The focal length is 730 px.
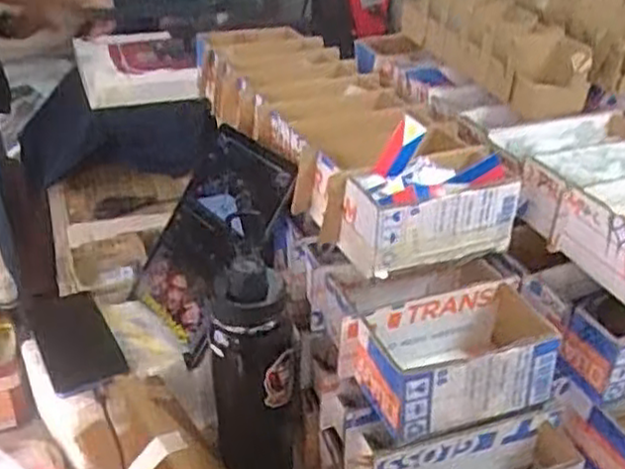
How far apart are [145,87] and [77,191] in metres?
0.26

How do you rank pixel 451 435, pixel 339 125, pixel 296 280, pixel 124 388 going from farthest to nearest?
pixel 339 125
pixel 296 280
pixel 124 388
pixel 451 435

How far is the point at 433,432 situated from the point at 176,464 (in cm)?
26.3

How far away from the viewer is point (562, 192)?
2.250ft

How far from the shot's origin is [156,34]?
1.82 meters

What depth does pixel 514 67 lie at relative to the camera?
827 mm

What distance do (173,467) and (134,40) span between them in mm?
1360

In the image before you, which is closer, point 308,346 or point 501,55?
point 308,346

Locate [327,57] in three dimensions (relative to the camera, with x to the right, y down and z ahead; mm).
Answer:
(20, -244, 1003)

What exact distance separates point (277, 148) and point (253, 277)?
0.27 meters

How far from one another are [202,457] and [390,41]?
2.211 ft

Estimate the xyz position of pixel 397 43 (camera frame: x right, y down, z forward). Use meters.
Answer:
(0.128, -0.288, 1.099)

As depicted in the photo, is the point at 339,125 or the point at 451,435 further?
the point at 339,125

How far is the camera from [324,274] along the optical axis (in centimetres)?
70.2

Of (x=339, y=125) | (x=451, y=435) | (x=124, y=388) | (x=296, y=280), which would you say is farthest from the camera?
(x=339, y=125)

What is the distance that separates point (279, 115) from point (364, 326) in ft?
0.96

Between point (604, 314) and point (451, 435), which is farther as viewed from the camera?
point (604, 314)

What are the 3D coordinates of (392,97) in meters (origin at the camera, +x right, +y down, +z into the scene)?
(0.102, -0.174, 0.926)

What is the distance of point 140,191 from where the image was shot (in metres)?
1.46

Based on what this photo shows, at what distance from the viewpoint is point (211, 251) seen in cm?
82.1

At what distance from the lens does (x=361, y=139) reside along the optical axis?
85.0 cm

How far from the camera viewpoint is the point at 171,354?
0.78 metres

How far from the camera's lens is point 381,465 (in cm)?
60.4
